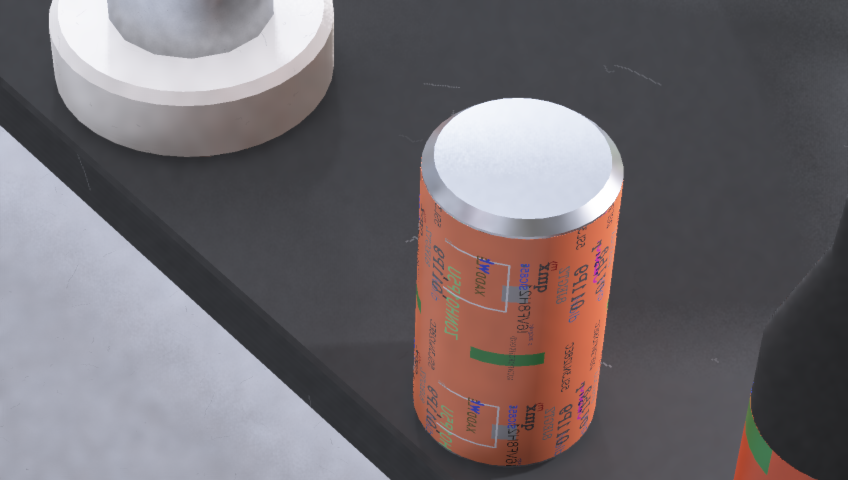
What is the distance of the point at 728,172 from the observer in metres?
0.893

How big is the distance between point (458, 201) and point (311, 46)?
0.207 m

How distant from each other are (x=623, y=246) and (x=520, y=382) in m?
0.134

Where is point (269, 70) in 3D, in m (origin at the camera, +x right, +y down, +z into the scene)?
(-0.061, -0.067, 0.876)

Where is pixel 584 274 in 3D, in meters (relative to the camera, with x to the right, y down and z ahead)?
(0.052, 0.011, 0.717)

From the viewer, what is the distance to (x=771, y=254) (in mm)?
860

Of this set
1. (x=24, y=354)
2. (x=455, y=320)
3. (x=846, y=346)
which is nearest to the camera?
(x=846, y=346)

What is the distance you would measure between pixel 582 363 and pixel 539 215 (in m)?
0.077

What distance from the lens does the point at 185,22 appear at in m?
0.867

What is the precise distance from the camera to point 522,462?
77.4 centimetres

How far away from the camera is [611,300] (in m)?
0.840

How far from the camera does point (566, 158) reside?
71.6cm

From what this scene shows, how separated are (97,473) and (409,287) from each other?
2.743 feet

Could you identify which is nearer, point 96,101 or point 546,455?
point 546,455

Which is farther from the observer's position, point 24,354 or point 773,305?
point 24,354

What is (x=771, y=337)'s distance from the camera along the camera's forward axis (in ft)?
2.072

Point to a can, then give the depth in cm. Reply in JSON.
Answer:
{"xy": [513, 279], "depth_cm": 70.9}

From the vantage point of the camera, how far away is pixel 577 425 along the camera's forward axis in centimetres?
77.6
